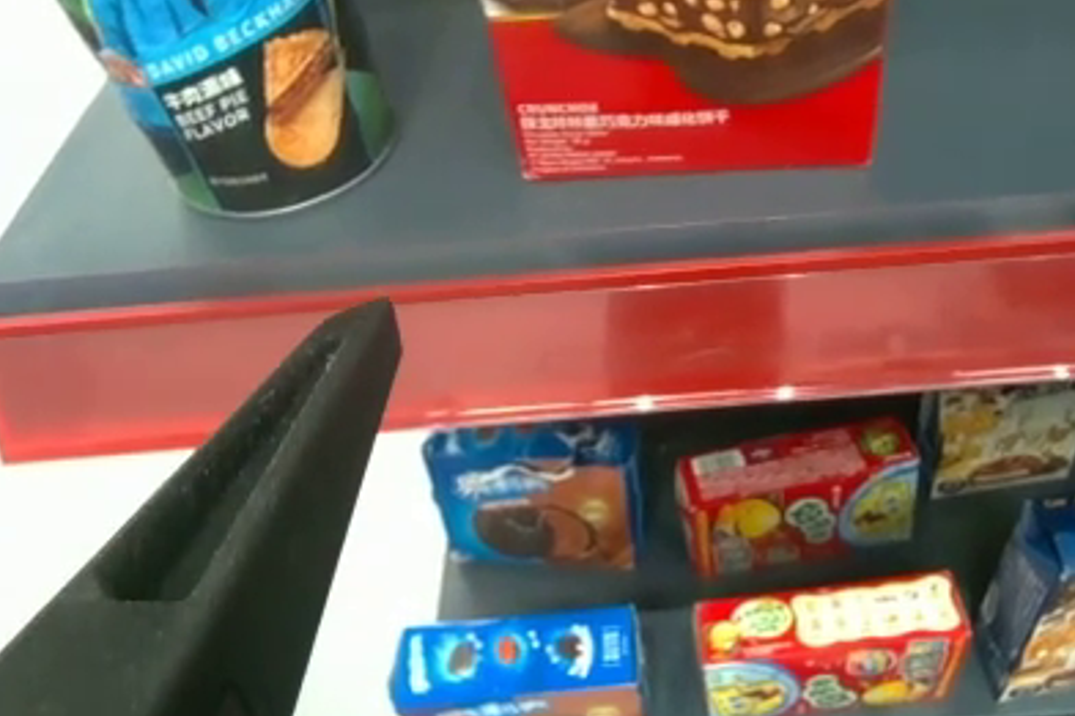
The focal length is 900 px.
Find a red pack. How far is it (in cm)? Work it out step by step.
Position in the image: (859, 643)
Edge pixels: (703, 665), (970, 631)
Size in the image = √((970 − 703)² + (665 − 631)²) = 269 px
Physical size ≈ 14.3 cm
Distance from the camera = focal length × physical size / size in the image = 900 × 14.3 / 269 = 47.8 cm
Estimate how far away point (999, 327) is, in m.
0.236
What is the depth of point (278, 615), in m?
0.091
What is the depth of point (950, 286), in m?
0.230
